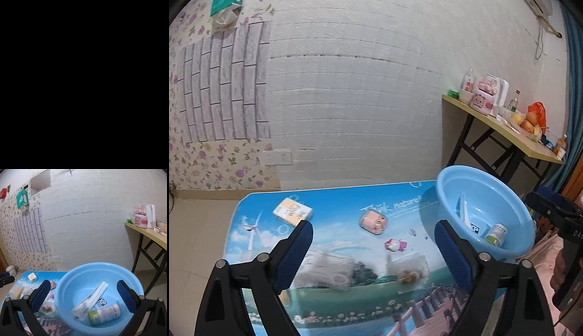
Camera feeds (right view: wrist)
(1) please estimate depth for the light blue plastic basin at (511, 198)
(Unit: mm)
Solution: 316 mm
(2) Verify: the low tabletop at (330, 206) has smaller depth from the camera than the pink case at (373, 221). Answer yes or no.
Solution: no
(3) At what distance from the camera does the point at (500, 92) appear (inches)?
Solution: 24.0 in
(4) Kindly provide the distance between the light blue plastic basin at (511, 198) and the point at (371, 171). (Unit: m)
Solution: 0.798 m
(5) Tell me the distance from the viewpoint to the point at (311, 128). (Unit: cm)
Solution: 76.8 cm
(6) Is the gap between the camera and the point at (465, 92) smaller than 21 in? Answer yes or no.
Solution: no
